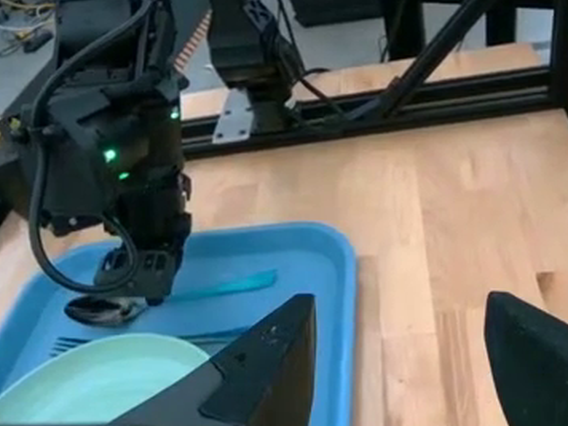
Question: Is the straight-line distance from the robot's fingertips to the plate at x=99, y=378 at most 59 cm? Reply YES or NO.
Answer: YES

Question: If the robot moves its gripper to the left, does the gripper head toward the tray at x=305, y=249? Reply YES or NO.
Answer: YES

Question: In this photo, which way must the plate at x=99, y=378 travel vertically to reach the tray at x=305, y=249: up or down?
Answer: up

